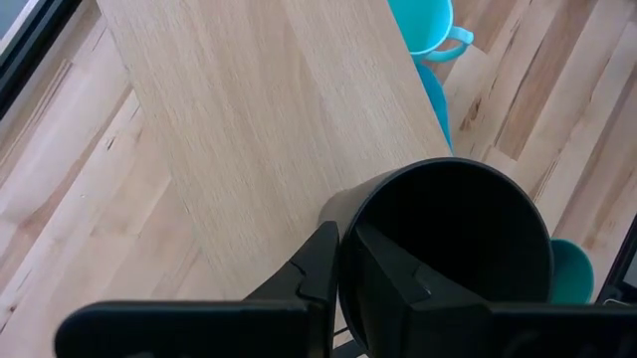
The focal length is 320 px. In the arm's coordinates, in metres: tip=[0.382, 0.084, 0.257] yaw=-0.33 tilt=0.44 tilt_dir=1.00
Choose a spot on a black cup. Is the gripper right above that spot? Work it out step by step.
Black cup: pixel (448, 208)
Going straight down, the gripper lands at: (305, 215)
Offset right in the image: about 0.047 m
Offset up in the image: about 0.010 m
Image right, in the arm's axes = (cos(yaw), sin(yaw)) = (cos(-0.33), sin(-0.33)) = (0.946, -0.324)
Image up, in the arm's axes = (-sin(yaw), cos(yaw)) = (0.324, 0.946)
Move = offset right * image right + offset up * image up = 0.047 * (0.946, -0.324) + 0.010 * (0.324, 0.946) = (0.048, -0.006) m
Goal = tip + move = (0.382, 0.084) + (0.048, -0.006) = (0.430, 0.078) m
Length of the move = sqrt(0.048^2 + (-0.006)^2) = 0.048 m
Lined up (within 0.02 m)? 0.048 >= 0.02, so no
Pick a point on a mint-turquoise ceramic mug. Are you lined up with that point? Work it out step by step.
Mint-turquoise ceramic mug: pixel (423, 16)
Going straight down, the gripper lands at: (305, 215)
Offset right in the image: about 0.121 m
Offset up in the image: about 0.209 m
Image right, in the arm's axes = (cos(yaw), sin(yaw)) = (cos(-0.33), sin(-0.33)) = (0.946, -0.324)
Image up, in the arm's axes = (-sin(yaw), cos(yaw)) = (0.324, 0.946)
Move = offset right * image right + offset up * image up = 0.121 * (0.946, -0.324) + 0.209 * (0.324, 0.946) = (0.182, 0.159) m
Goal = tip + move = (0.382, 0.084) + (0.182, 0.159) = (0.564, 0.243) m
Length of the move = sqrt(0.182^2 + 0.159^2) = 0.242 m
Lined up (within 0.02 m)? 0.242 >= 0.02, so no
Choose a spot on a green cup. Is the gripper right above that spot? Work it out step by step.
Green cup: pixel (573, 279)
Going straight down, the gripper lands at: (305, 215)
Offset right in the image: about 0.262 m
Offset up in the image: about -0.065 m
Image right, in the arm's axes = (cos(yaw), sin(yaw)) = (cos(-0.33), sin(-0.33)) = (0.946, -0.324)
Image up, in the arm's axes = (-sin(yaw), cos(yaw)) = (0.324, 0.946)
Move = offset right * image right + offset up * image up = 0.262 * (0.946, -0.324) + (-0.065) * (0.324, 0.946) = (0.227, -0.146) m
Goal = tip + move = (0.382, 0.084) + (0.227, -0.146) = (0.609, -0.062) m
Length of the move = sqrt(0.227^2 + (-0.146)^2) = 0.270 m
Lined up (within 0.02 m)? 0.270 >= 0.02, so no
